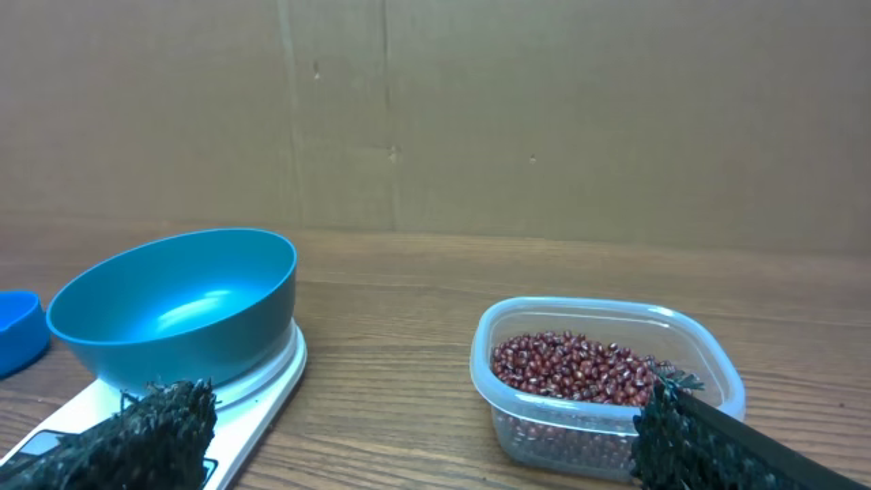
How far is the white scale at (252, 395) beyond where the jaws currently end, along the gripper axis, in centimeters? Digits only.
17.4
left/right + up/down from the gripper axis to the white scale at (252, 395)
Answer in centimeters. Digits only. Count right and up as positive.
[-13.3, -16.5]
